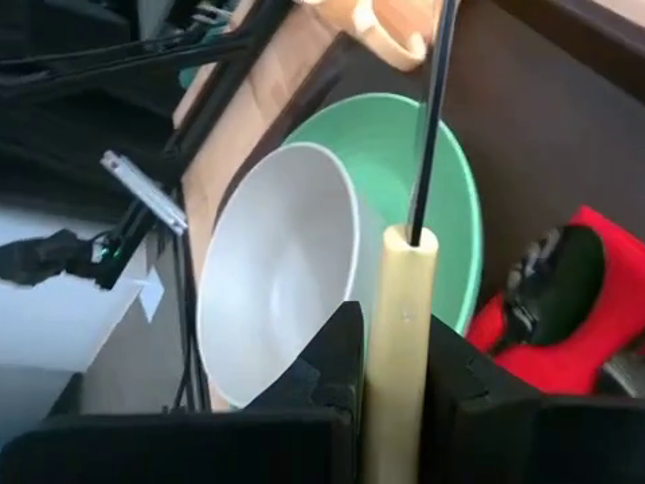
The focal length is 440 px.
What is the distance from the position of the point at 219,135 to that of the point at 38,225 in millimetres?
2714

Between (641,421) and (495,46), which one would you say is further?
(495,46)

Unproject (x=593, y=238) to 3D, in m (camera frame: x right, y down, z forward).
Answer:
(0.113, -0.001, 0.178)

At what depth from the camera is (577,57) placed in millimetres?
231

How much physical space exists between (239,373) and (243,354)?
21 mm

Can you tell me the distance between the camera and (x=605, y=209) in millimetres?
201

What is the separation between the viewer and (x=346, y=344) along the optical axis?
79 mm

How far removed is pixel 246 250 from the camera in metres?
0.351

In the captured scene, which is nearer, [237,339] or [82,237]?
[237,339]

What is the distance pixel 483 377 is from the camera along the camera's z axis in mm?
65

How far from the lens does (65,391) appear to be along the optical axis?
12.860 ft

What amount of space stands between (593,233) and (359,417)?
0.515 feet

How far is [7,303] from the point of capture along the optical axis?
9.948 feet

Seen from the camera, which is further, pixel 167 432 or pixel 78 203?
pixel 78 203

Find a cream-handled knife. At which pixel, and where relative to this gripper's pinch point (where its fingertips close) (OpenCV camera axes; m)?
(402, 335), offset (0.000, -0.004, -0.041)

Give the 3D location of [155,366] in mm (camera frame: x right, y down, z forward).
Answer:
(-1068, 795, 2797)

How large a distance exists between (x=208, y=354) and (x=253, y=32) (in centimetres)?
42.5

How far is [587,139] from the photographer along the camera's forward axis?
0.216 metres
